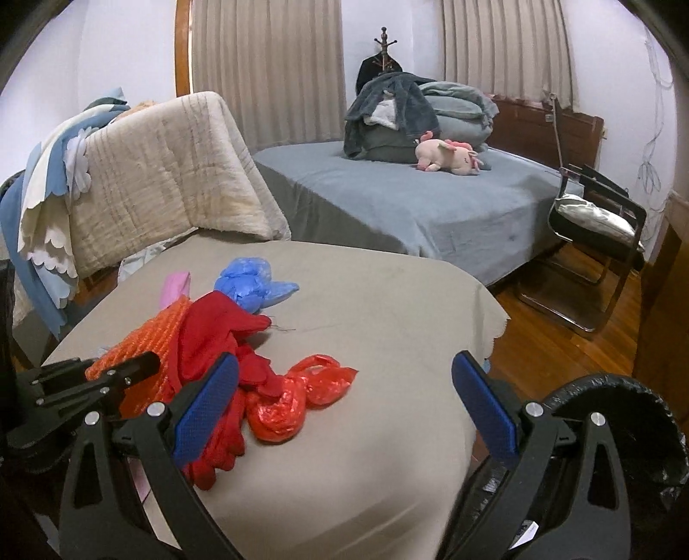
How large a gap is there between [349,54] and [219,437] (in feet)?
10.014

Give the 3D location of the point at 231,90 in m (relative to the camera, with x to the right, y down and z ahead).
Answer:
(-0.983, -1.648, 1.668)

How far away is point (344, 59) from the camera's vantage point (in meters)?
1.979

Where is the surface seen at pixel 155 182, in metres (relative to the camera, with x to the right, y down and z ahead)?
(-0.352, -0.186, 0.369)

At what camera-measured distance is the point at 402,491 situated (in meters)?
0.142

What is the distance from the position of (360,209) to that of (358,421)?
0.612 meters

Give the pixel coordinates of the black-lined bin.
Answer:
(625, 431)

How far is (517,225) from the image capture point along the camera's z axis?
0.840 m

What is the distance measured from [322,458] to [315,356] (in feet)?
0.288

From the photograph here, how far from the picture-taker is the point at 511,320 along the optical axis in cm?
93.0

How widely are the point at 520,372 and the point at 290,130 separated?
2526 millimetres

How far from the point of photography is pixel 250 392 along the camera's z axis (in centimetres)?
17.9

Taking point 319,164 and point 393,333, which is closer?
point 393,333

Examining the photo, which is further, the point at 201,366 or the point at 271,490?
the point at 201,366

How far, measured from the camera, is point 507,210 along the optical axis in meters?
0.775

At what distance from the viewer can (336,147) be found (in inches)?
66.25

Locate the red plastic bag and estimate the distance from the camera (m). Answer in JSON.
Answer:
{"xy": [297, 401], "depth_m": 0.174}

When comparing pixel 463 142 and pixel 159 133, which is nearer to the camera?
pixel 159 133

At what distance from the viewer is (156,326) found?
17.9cm
